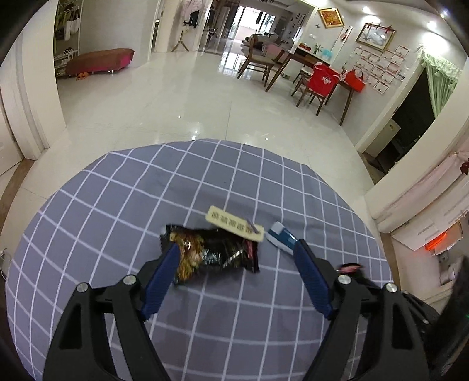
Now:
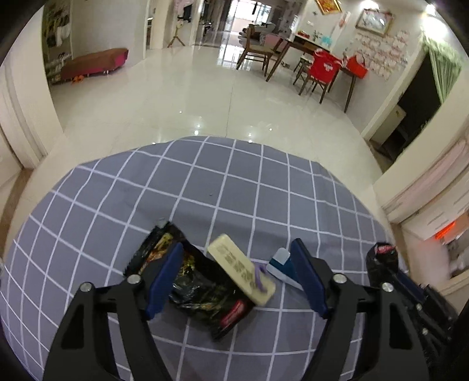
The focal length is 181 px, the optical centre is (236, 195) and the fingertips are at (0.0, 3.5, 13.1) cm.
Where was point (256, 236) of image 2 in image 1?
[258, 212]
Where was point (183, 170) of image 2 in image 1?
[203, 163]
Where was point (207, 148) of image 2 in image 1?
[221, 148]
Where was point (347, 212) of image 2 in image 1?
[330, 204]
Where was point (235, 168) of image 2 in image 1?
[242, 165]
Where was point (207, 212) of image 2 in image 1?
[222, 194]
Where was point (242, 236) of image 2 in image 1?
[248, 212]
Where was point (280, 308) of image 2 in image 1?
[276, 268]
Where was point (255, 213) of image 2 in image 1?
[257, 197]
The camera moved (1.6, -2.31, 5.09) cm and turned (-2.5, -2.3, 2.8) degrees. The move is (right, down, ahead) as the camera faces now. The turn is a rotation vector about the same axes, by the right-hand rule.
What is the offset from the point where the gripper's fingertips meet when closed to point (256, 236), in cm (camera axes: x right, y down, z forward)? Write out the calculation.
Same point in image 1: (258, 212)
Lens distortion: small
Corrected for the turn = (258, 212) rotated by (2.5, 2.3, -2.8) degrees = (266, 203)
Parallax in y = 203 − 236 = -33 px
Pixels from centre = 203 − 195 = 8 px
Depth = (focal length × move down − pixels from centre × move ahead) / parallax = (181 × (-2.31) − 8 × 5.09) / (-33) = (-418.11 − 40.72) / (-33) = -458.83 / (-33) = 13.9 cm
Right of the camera = (x − centre x) × depth / focal length = (256 − 236) × 13.9 / 181 = 1.5 cm
Down from the camera = (y − centre y) × depth / focal length = (236 − 195) × 13.9 / 181 = 3.1 cm
Offset = (right, down, depth) − fingertips = (1.5, 3.1, 13.9) − (0.0, 3.5, 13.1) = (1.5, -0.4, 0.8) cm
Would closing now pinch that exact spot? maybe
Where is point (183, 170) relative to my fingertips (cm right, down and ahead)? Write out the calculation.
Same point in image 1: (203, 163)
Lens distortion: too large to triangulate
Estimated depth ≈ 15.7 cm
Right of the camera ≈ -4.8 cm
Down from the camera ≈ -2.3 cm
Offset = (right, down, depth) − fingertips = (-4.8, -2.3, 15.7) − (0.0, 3.5, 13.1) = (-4.8, -5.8, 2.6) cm
Would closing now pinch that exact spot? no
